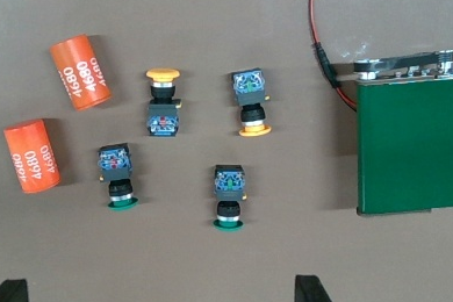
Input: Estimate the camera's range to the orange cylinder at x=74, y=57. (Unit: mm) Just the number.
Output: 506
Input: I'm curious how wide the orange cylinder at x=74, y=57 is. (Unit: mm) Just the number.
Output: 43
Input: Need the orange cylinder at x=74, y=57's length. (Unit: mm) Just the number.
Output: 78
